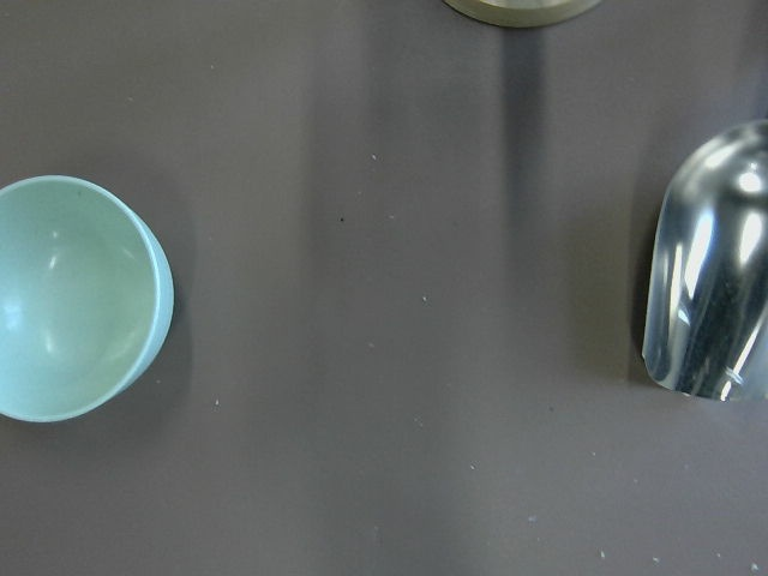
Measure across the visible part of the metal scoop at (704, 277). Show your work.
Actual span ≈ 13.7 cm
Edges: (704, 144), (704, 396)
Span in pixels = 396 − 144 = 252 px
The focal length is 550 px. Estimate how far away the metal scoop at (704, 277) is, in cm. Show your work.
Depth = focal length × actual span / span in pixels = 550 × 13.7 / 252 = 29.9 cm
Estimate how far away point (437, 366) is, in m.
0.335
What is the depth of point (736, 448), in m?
0.314
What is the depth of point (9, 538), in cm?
35.4
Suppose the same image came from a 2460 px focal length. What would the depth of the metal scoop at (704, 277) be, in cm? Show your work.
Depth = focal length × actual span / span in pixels = 2460 × 13.7 / 252 = 133.7 cm
